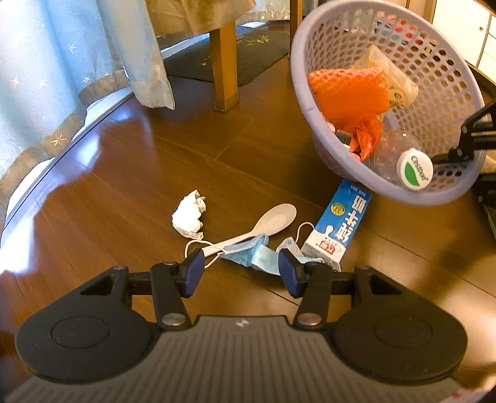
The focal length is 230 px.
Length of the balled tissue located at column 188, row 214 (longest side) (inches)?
It measures roughly 2.4 in.

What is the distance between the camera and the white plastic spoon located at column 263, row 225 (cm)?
That's 30.7 cm.

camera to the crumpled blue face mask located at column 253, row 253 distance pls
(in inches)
The depth is 9.3 in.

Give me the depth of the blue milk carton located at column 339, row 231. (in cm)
I'd say 26.0 cm.

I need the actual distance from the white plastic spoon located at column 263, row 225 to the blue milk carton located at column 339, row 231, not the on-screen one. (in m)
Best guess: 0.100 m.

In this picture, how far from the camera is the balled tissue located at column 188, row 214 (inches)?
11.5 in from the camera.

